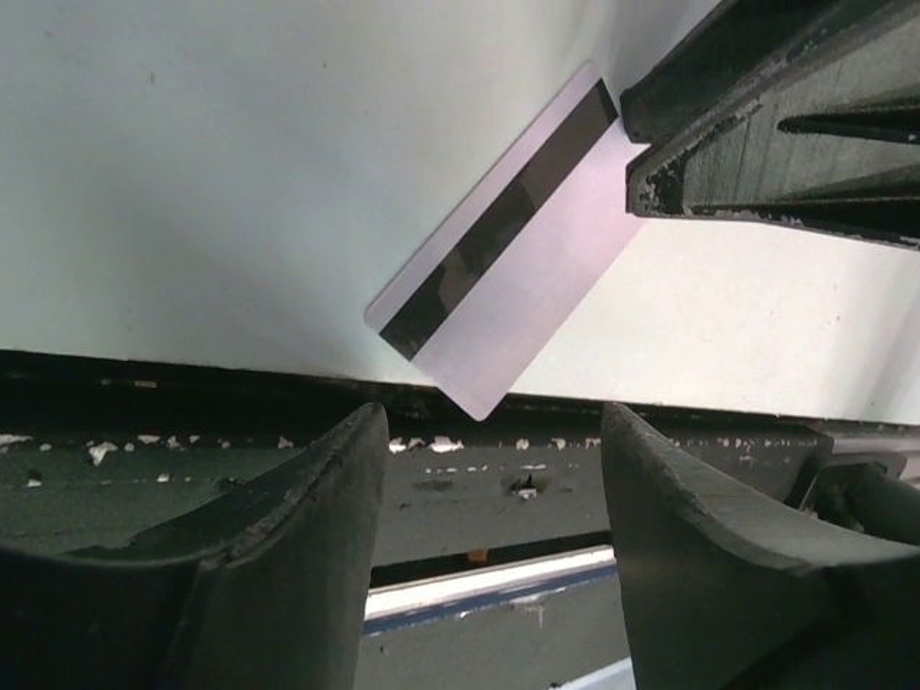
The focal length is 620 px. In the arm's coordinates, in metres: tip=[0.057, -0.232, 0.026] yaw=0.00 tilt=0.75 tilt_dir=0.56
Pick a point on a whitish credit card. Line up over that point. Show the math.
Whitish credit card: pixel (503, 272)
Going straight down, the gripper lands at: (444, 384)
Offset right in the image ≈ 0.020 m
Offset up in the image ≈ 0.027 m
Image right, in the arm's axes = (cos(yaw), sin(yaw)) = (cos(0.00), sin(0.00)) = (1.000, 0.000)
Image up, in the arm's axes = (-sin(yaw), cos(yaw)) = (0.000, 1.000)
Move = offset right · image right + offset up · image up = 0.020 · (1.000, 0.000) + 0.027 · (0.000, 1.000) = (0.020, 0.027) m
Goal = tip + move = (0.057, -0.232) + (0.020, 0.027) = (0.077, -0.205) m
Length of the move = √(0.020² + 0.027²) = 0.034 m
Lined up already (within 0.02 m)? 0.034 ≥ 0.02, so no
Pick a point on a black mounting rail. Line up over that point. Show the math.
Black mounting rail: pixel (174, 446)
Going straight down, the gripper lands at: (444, 384)
Offset right in the image ≈ -0.065 m
Offset up in the image ≈ 0.012 m (measured parallel to the ground, though from here the point appears below the landing spot)
Image right, in the arm's axes = (cos(yaw), sin(yaw)) = (cos(0.00), sin(0.00)) = (1.000, 0.000)
Image up, in the arm's axes = (-sin(yaw), cos(yaw)) = (0.000, 1.000)
Move = offset right · image right + offset up · image up = -0.065 · (1.000, 0.000) + 0.012 · (0.000, 1.000) = (-0.065, 0.012) m
Goal = tip + move = (0.057, -0.232) + (-0.065, 0.012) = (-0.008, -0.220) m
Length of the move = √((-0.065)² + 0.012²) = 0.066 m
Lined up already (within 0.02 m)? 0.066 ≥ 0.02, so no
